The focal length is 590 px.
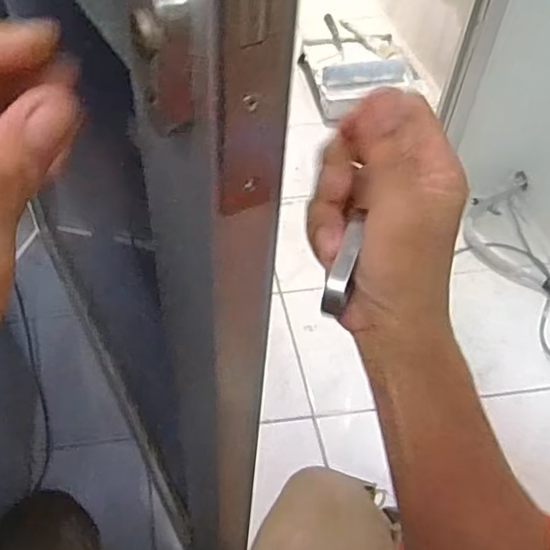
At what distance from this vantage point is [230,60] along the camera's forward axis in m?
0.198

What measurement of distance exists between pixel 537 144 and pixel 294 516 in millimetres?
1070

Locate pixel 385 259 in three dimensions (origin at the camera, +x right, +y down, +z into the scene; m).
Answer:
(0.052, -0.007, 0.298)

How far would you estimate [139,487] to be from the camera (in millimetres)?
920

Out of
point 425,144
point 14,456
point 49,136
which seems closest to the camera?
point 49,136

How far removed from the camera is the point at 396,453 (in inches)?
13.56

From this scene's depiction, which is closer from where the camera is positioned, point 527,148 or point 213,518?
point 213,518

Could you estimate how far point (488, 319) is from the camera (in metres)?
1.268

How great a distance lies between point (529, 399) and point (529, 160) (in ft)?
1.908

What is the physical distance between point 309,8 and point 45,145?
1855mm

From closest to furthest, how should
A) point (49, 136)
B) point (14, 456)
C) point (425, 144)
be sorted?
point (49, 136) < point (425, 144) < point (14, 456)

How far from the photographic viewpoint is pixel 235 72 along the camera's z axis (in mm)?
201

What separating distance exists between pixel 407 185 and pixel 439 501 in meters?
0.173

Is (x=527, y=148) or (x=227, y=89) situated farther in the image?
(x=527, y=148)

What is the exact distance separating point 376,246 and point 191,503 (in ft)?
2.421

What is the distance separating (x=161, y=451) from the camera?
3.097ft

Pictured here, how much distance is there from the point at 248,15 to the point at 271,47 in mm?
15

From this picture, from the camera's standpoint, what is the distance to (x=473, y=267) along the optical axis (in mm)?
1345

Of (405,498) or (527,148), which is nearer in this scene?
(405,498)

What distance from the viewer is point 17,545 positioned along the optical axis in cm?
61.7

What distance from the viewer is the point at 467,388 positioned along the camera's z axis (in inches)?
12.88

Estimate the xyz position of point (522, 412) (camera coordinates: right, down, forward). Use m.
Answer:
(0.420, 0.242, 1.070)

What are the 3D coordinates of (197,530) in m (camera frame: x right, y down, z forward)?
(-0.123, 0.396, 0.884)
